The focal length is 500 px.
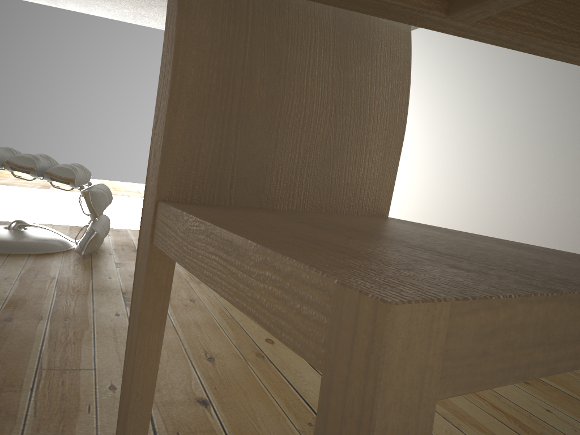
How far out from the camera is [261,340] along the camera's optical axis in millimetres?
1432

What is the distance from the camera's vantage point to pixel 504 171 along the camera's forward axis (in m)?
4.77

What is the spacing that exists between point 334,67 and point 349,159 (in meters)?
0.12

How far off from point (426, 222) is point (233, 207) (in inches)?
215

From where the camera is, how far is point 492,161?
194 inches

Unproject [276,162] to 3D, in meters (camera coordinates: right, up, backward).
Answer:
(-0.02, 0.05, -0.62)

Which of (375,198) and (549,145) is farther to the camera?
(549,145)

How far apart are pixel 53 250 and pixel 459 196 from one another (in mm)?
4199

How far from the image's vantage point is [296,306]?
28 centimetres

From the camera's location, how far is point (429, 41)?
6054 mm

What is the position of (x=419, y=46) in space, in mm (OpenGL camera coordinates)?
(1606, 1939, -6229)

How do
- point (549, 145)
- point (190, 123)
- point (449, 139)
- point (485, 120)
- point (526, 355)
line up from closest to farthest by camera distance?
1. point (526, 355)
2. point (190, 123)
3. point (549, 145)
4. point (485, 120)
5. point (449, 139)

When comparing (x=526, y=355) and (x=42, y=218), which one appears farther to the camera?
(x=42, y=218)

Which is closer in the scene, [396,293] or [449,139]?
[396,293]

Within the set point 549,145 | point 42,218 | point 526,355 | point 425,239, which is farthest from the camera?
point 549,145

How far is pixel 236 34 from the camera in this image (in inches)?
22.5

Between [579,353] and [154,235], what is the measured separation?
42cm

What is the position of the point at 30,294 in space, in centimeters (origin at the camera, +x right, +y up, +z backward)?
(-82, -29, -159)

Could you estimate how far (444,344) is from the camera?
233 millimetres

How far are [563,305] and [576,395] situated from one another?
1.25m

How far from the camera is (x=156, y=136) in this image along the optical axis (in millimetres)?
565

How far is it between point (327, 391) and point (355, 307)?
0.15 feet

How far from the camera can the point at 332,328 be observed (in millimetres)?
242
